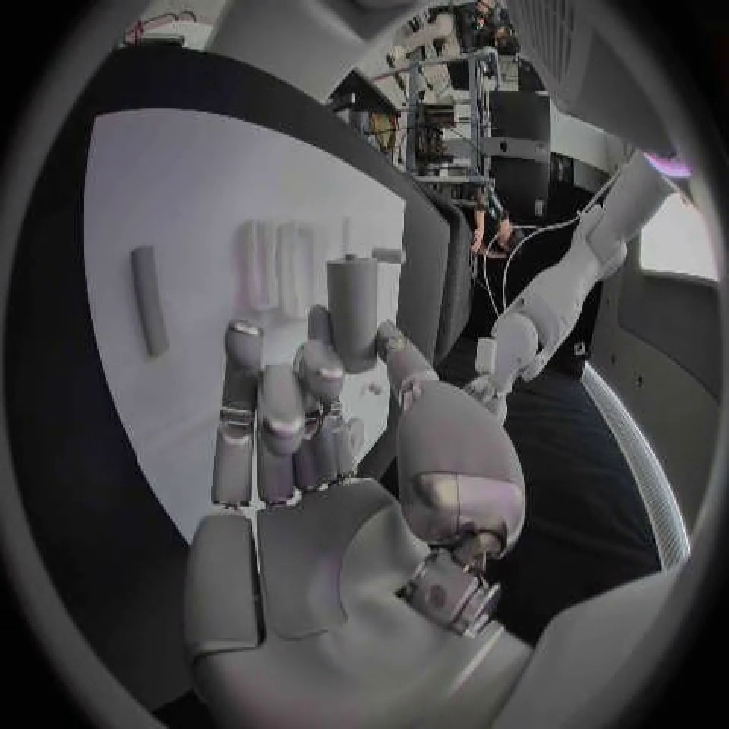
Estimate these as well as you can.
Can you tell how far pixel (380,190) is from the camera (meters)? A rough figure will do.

About 0.25 m.

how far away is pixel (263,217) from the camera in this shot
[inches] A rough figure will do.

About 5 in.

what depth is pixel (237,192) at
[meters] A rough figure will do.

About 0.11 m.

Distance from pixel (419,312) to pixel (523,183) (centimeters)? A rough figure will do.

About 90 cm.

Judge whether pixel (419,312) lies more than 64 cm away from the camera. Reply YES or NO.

NO.

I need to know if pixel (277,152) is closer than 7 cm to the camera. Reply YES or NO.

NO.

